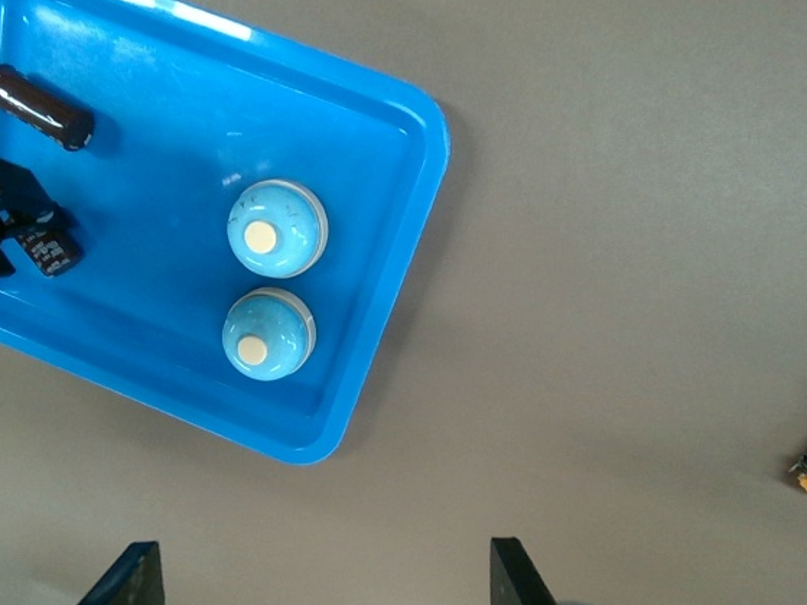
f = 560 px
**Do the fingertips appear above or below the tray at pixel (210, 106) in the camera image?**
below

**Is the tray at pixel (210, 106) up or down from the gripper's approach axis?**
up

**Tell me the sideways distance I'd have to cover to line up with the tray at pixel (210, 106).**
left by 8.7 centimeters

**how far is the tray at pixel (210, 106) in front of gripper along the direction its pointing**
around 22.3 centimeters

